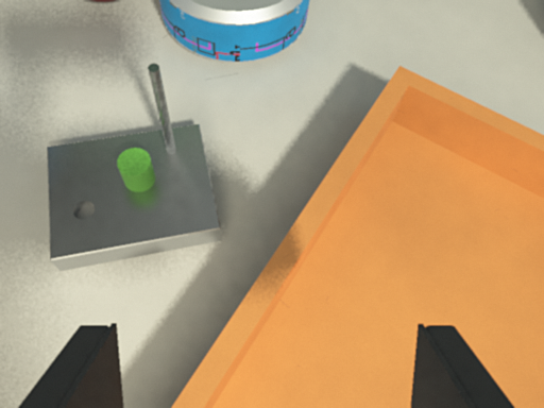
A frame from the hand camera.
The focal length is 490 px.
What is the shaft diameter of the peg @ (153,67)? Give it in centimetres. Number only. 0.4
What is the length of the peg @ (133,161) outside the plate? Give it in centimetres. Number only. 1.4
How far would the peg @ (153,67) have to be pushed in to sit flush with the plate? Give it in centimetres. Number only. 5.4
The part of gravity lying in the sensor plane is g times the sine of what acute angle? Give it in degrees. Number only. 28
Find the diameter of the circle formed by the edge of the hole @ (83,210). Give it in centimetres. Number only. 0.9
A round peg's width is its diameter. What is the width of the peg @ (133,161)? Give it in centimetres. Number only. 1.4
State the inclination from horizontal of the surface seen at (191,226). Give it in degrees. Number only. 1
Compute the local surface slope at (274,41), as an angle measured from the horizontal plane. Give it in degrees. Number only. 90
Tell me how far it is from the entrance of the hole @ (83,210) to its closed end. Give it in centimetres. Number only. 0.6
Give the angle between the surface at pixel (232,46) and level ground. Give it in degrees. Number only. 90
